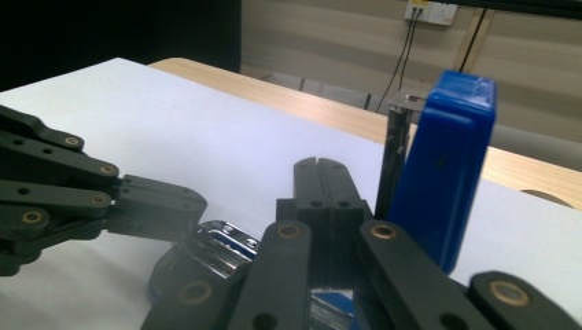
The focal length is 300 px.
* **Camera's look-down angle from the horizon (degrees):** 38
